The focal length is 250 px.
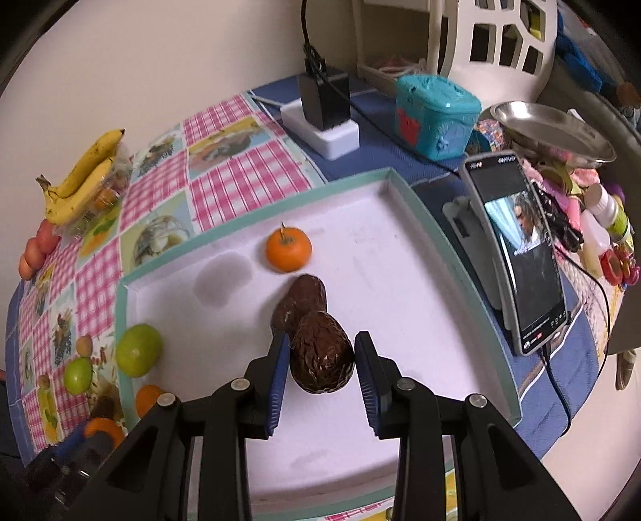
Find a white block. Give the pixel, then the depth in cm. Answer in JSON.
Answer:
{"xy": [338, 142], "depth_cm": 23.2}

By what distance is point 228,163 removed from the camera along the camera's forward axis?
253mm

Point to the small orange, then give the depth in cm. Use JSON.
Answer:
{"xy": [289, 249], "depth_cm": 17.1}

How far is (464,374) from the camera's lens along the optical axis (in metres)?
0.145

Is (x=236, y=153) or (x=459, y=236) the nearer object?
(x=459, y=236)

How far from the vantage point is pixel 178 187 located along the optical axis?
25.2 cm

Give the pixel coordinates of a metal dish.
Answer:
[553,132]

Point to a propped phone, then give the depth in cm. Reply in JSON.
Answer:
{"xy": [517, 249], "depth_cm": 13.6}

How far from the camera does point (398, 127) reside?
0.771 feet

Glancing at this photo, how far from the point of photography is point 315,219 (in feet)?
0.694

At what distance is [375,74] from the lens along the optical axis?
345mm

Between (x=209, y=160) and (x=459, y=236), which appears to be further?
(x=209, y=160)

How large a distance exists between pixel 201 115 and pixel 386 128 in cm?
32.6

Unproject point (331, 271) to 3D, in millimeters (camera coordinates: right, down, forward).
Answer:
(9, -3, 190)

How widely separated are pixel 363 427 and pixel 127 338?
194 millimetres

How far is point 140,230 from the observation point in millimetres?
236

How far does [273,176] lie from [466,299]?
211 millimetres

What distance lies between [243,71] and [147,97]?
0.188m

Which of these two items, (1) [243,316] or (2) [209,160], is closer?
(1) [243,316]

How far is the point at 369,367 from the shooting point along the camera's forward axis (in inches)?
3.46

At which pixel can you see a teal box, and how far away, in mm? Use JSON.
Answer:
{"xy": [437, 114], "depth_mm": 172}

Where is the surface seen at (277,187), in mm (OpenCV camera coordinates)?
(-41, -87, 231)

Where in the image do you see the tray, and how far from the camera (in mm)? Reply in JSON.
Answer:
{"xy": [380, 267], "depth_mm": 187}
